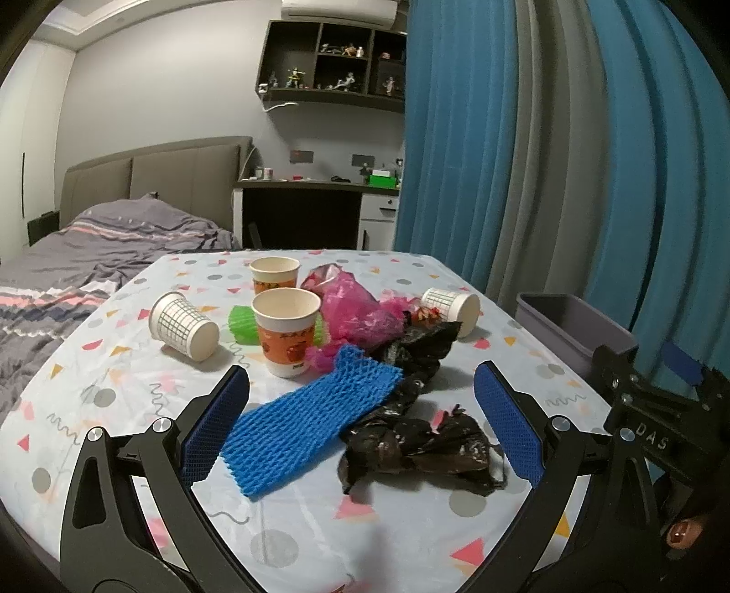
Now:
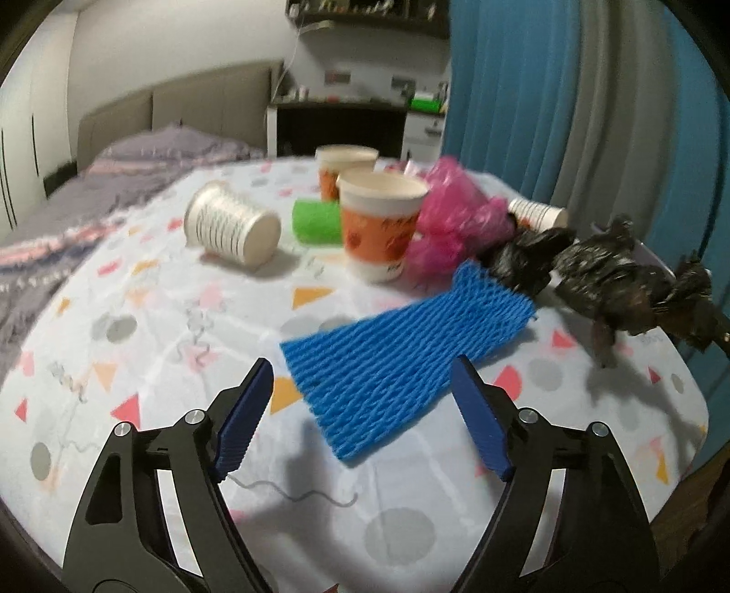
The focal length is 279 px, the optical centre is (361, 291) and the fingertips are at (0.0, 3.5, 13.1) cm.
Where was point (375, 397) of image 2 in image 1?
[269, 458]
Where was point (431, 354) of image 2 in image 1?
[310, 425]
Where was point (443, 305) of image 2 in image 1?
[325, 386]
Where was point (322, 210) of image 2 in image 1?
[253, 315]
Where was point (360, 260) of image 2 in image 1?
[272, 361]
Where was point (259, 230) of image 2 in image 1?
[201, 335]
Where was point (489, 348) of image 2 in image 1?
[355, 415]
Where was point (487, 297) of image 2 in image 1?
[362, 373]
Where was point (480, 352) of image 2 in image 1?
[347, 419]
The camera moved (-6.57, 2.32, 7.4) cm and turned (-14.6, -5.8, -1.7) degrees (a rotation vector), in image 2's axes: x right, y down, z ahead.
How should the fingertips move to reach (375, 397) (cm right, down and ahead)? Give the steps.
In image 1: (269, 458)
Lens distortion: too large to triangulate
Estimated depth ≈ 14.5 cm
Right of the camera ≈ 0.8 cm
Down from the camera ≈ 5.8 cm
From the fingertips = (right, down, depth) - fingertips = (0.8, 5.8, 14.5) - (0.0, 3.5, 13.1) = (0.8, 2.3, 1.4) cm
Is that point where the fingertips would close? no
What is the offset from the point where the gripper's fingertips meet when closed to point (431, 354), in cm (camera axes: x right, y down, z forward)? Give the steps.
In image 1: (310, 425)
Lens distortion: too large to triangulate
Estimated depth ≈ 17.0 cm
Right of the camera ≈ 4.4 cm
Down from the camera ≈ 4.0 cm
From the fingertips = (right, down, depth) - fingertips = (4.4, 4.0, 17.0) - (0.0, 3.5, 13.1) = (4.4, 0.5, 3.9) cm
Is that point where the fingertips would close? no
